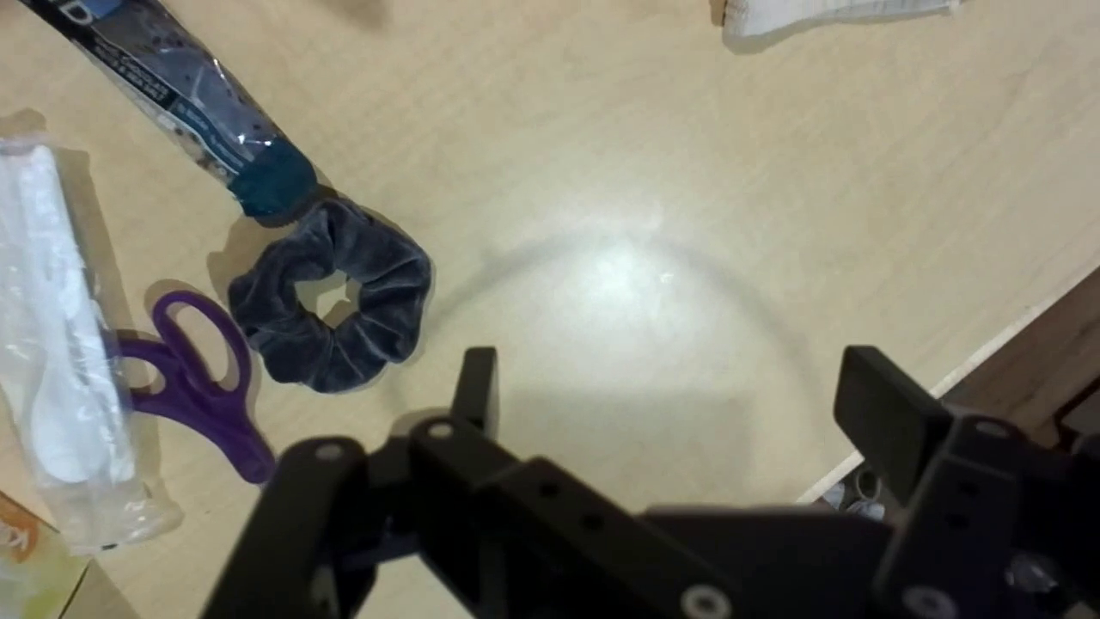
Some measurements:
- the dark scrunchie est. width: 100 millimeters
